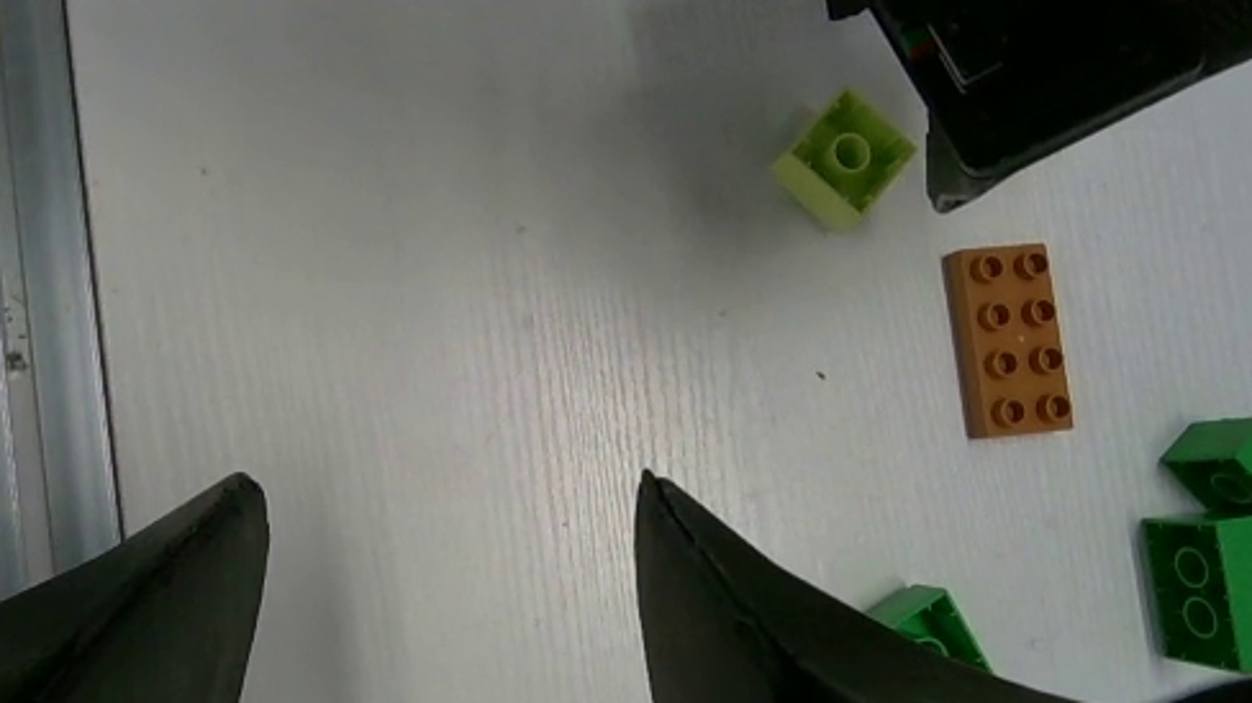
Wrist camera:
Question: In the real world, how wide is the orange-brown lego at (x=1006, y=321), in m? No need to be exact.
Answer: 0.03 m

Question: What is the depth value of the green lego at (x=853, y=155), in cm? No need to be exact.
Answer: 32 cm

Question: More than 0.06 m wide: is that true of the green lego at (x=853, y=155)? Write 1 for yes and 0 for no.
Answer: 0

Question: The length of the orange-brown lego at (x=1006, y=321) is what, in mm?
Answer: 62 mm

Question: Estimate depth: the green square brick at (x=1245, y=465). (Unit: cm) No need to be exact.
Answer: 31 cm

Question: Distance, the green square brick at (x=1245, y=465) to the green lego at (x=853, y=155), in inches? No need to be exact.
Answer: 6 in

